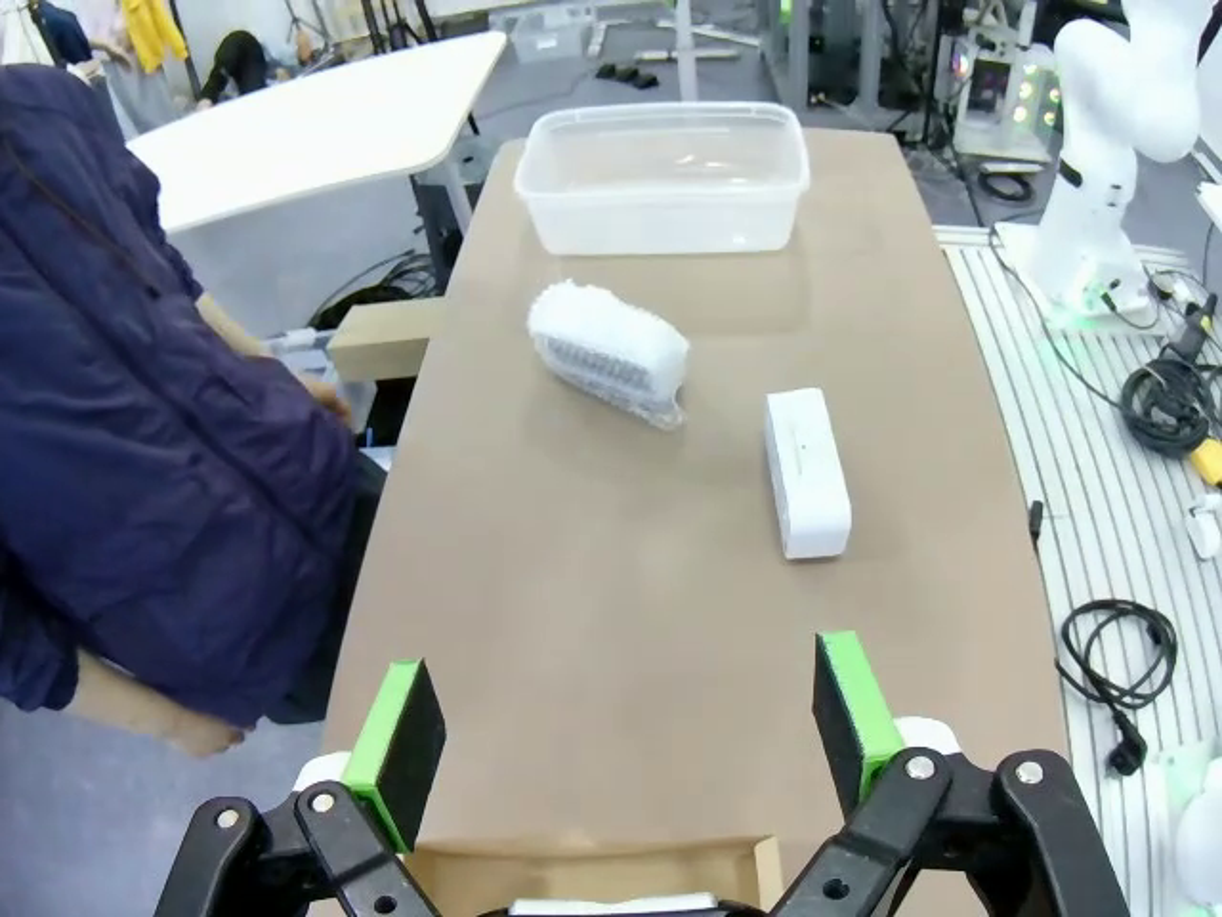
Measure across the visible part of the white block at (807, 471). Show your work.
Physical span ≈ 13.7 cm
Opposite edges: (794, 392), (821, 556)
Apparent span = sqrt((821 - 794)^2 + (556 - 392)^2) = 166 px
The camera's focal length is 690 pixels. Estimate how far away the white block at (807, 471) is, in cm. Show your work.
Depth = focal length * physical span / apparent span = 690 * 13.7 / 166 = 56.9 cm
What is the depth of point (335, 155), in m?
1.054
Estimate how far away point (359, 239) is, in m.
2.400
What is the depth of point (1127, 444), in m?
0.727
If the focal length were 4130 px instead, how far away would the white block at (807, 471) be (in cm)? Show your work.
Depth = focal length * physical span / apparent span = 4130 * 13.7 / 166 = 340.8 cm
